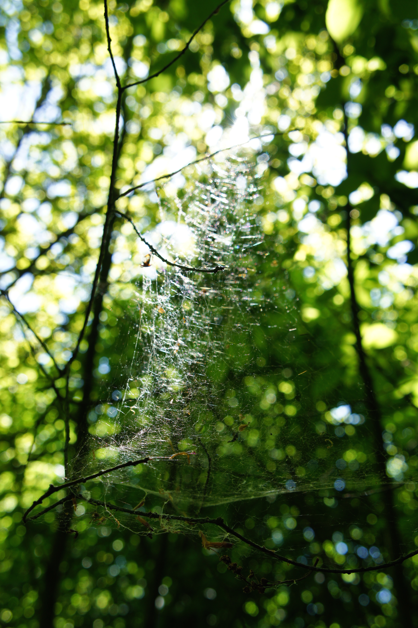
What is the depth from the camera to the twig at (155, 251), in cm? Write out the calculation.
Edge pixels: (114, 212), (224, 269)
Physical size across the view ≈ 10.6 cm
Size in the image = √((224 - 114)² + (269 - 212)²) = 124 px
Focal length ≈ 730 px
Depth = focal length · physical size / size in the image = 730 · 10.6 / 124 = 62.4 cm
